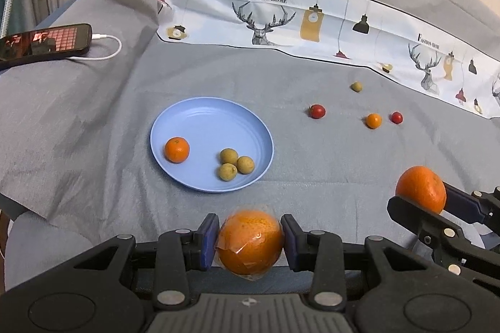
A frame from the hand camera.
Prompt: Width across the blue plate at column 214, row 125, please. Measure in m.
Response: Around 0.196 meters

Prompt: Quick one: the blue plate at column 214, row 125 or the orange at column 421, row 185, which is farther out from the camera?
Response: The blue plate

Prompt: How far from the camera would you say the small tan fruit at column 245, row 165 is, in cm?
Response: Around 40.2 centimeters

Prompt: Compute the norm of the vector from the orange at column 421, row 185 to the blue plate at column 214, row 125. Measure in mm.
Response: Around 367 millimeters

